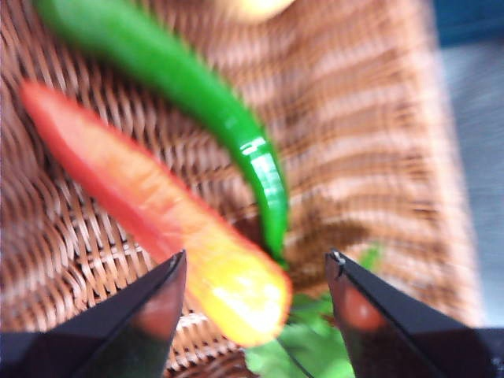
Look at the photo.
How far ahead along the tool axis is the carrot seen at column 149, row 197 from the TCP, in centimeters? Around 2.0 cm.
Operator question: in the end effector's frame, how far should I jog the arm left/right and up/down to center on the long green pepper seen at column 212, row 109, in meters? Left by 0.020 m, up by 0.050 m.
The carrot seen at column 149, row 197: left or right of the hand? Left.
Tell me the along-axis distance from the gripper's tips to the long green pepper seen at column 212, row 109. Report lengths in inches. Around 1.7 in.
